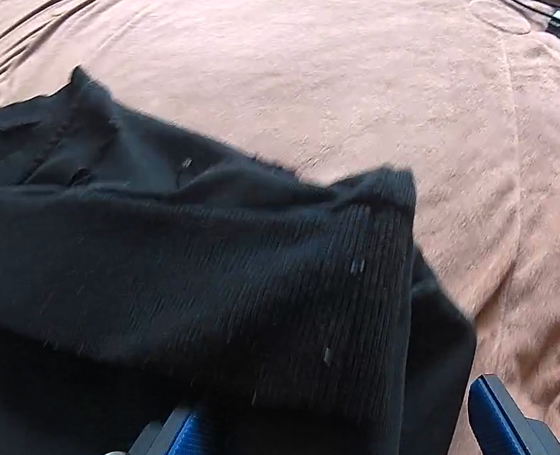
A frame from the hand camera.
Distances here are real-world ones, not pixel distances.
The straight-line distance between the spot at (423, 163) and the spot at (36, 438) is 23cm.
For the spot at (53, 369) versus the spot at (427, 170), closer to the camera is the spot at (53, 369).
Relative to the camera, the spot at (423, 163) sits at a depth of 21cm.
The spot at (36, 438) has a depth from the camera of 14cm.
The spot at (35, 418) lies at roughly 14cm from the camera.
